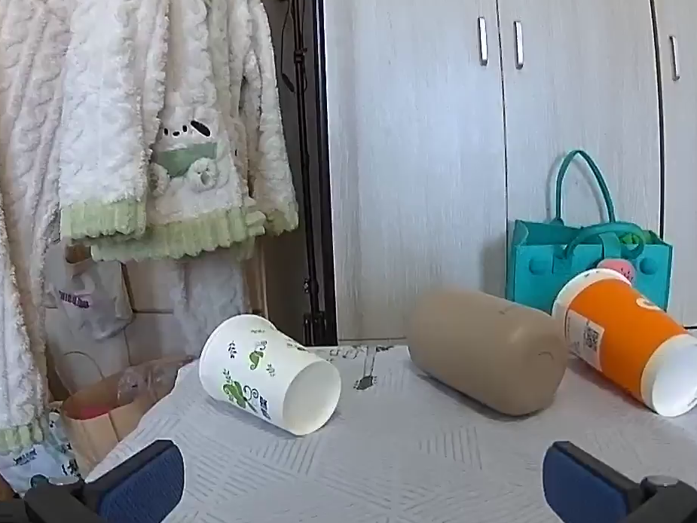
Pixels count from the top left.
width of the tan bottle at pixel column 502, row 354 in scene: 71 mm
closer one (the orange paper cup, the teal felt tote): the orange paper cup
